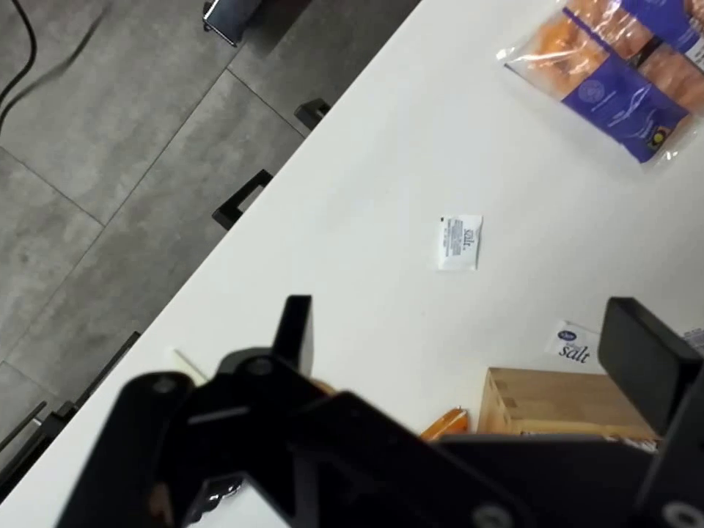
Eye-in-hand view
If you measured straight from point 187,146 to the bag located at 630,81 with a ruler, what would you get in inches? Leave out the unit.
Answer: 40.9
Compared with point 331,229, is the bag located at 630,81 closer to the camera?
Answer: Yes.
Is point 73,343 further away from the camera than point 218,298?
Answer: Yes.
